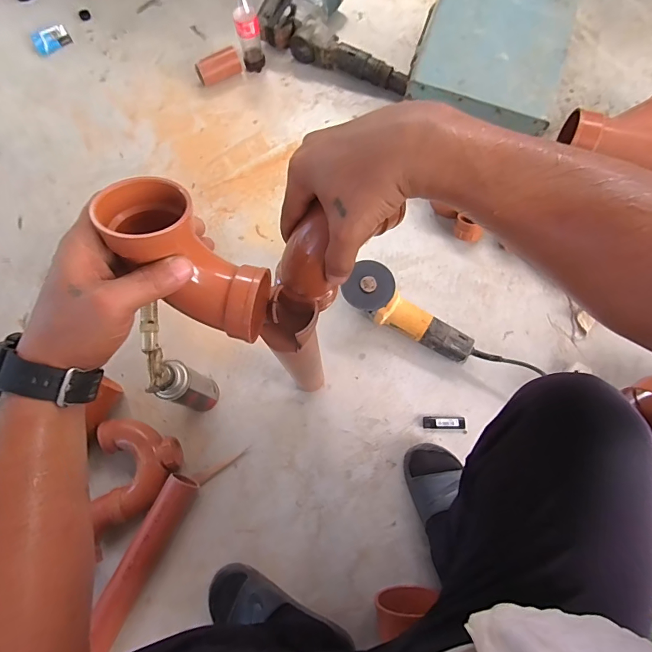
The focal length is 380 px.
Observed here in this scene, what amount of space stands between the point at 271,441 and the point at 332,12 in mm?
1049

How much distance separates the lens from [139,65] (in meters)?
1.017

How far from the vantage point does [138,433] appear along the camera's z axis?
2.259 feet

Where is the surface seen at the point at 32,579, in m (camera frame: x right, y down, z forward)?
(-0.179, 0.155, 0.224)

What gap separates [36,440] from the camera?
0.245 meters

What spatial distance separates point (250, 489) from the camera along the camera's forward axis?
68.6 centimetres

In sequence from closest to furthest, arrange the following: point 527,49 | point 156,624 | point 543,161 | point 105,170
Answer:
point 543,161
point 156,624
point 527,49
point 105,170

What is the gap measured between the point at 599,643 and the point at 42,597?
1.136 feet

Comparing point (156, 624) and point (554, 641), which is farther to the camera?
point (156, 624)

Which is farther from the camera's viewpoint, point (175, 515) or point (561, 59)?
point (561, 59)

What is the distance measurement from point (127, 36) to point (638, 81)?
126.5 centimetres

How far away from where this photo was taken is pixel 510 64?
2.677 feet

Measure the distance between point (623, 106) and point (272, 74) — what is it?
2.743 ft

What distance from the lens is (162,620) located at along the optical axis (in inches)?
24.35

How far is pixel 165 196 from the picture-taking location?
0.283m

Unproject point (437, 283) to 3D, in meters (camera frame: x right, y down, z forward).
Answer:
(0.231, -0.084, 0.799)

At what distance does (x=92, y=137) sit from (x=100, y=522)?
86.7cm

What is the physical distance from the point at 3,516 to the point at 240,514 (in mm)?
501

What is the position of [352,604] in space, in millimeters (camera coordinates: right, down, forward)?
(44, 462, 604)

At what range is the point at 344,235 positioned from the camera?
28.7 centimetres

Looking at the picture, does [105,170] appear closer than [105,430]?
No

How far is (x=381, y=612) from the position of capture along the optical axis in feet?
1.774

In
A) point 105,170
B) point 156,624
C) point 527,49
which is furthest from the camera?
point 105,170
